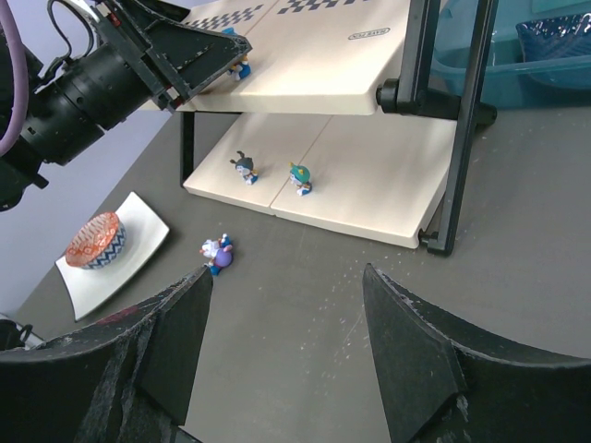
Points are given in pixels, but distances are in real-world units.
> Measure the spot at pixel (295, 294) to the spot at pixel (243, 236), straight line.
15.2 cm
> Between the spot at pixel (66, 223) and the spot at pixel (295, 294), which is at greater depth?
the spot at pixel (66, 223)
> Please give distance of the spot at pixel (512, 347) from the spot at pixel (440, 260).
36.4 cm
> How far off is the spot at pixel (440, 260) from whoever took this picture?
41.4 cm
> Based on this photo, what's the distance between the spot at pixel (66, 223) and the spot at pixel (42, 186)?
58.9 cm
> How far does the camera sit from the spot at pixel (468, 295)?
37.8 cm
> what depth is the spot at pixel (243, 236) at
57.5 cm
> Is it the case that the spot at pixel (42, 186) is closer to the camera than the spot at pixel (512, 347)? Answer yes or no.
no
